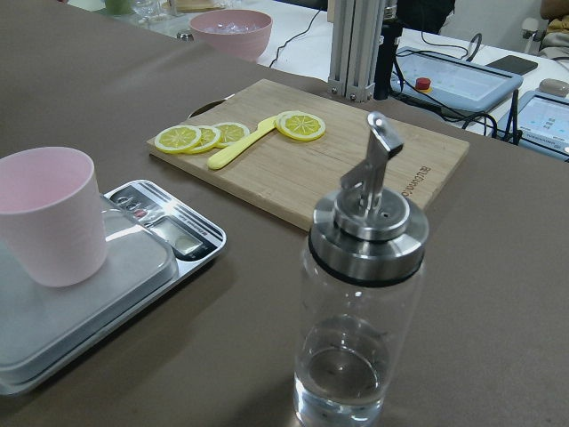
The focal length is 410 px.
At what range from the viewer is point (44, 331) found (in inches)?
11.20

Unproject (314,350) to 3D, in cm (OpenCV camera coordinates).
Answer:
(1.5, 7.1, 21.3)

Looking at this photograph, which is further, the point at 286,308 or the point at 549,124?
the point at 549,124

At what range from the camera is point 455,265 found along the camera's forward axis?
1.245 ft

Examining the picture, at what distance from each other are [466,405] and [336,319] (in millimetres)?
160

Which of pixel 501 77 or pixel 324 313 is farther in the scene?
pixel 501 77

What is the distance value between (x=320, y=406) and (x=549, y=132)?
68.9cm

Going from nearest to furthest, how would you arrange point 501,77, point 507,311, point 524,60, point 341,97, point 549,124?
point 507,311, point 341,97, point 549,124, point 501,77, point 524,60

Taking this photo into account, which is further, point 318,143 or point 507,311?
point 318,143

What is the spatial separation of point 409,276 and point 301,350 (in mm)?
84

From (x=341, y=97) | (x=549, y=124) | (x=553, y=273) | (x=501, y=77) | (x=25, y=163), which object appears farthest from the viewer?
(x=501, y=77)

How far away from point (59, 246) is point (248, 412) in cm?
17.0

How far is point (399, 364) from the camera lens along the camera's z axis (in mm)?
306

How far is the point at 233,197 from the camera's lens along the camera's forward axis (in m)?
0.454

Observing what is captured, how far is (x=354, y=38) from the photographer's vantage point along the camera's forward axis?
22.46 inches

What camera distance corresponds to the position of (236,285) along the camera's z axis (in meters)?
0.362

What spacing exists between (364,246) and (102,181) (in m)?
0.398

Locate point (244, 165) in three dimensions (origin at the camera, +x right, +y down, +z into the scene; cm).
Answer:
(-4.7, -5.3, 47.2)

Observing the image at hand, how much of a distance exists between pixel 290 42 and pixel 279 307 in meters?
0.966

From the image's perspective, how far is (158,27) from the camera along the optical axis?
113.5cm

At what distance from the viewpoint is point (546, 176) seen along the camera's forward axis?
483 millimetres

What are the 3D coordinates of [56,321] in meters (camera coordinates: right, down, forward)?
(-0.162, 0.077, 0.290)

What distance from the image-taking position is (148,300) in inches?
12.77
